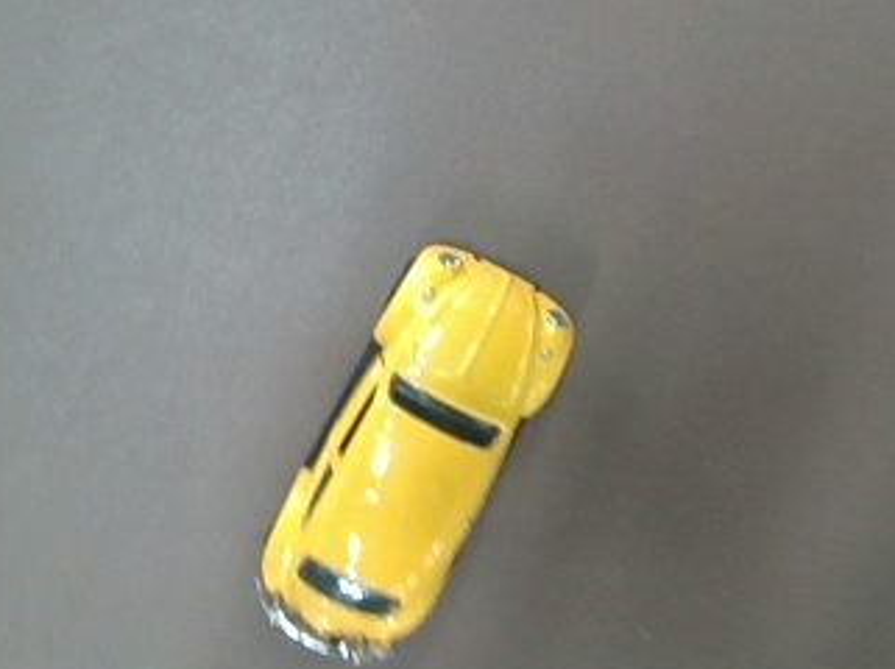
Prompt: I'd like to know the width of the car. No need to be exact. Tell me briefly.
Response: Something like 44 mm.

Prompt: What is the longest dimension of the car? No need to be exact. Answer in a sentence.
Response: It's 113 mm long.

